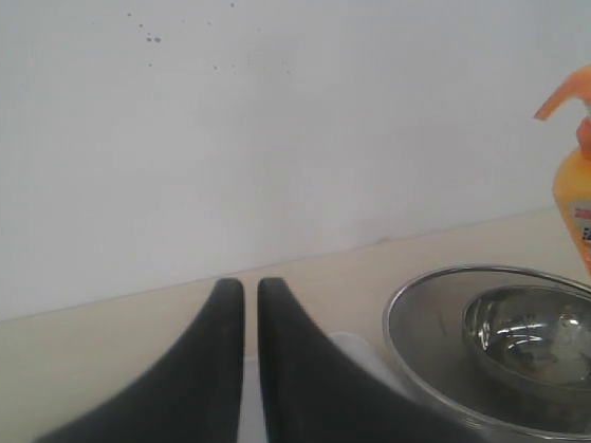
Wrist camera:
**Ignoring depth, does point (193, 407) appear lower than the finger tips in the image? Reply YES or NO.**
YES

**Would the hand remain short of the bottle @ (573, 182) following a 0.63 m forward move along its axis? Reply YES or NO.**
NO

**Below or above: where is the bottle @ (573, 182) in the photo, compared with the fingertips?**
above

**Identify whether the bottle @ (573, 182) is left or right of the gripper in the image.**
right

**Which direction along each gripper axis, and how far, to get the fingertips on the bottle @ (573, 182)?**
0.254 m right / 0.065 m down / 0.295 m forward

